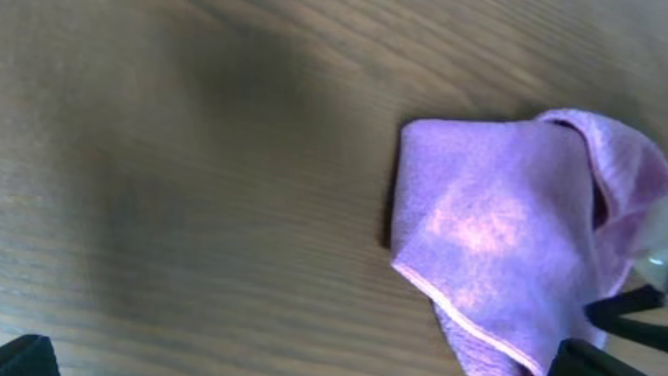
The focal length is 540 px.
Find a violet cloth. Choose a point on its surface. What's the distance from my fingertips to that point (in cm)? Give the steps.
Where the fingertips would meet: at (292, 366), depth ≈ 9.5 cm
Violet cloth: at (526, 193), depth ≈ 30.5 cm
Forward = object depth − fingertip depth = 30.5 − 9.5 = 21.0 cm
Right of the fingertips ≈ 13.2 cm
Down from the fingertips ≈ -2.4 cm
Distance = √(forward² + right² + down²) = √(21.0² + 13.2² + (-2.4)²) = 24.9 cm
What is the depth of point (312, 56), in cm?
30.8
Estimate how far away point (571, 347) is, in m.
0.09
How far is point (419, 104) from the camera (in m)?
0.33
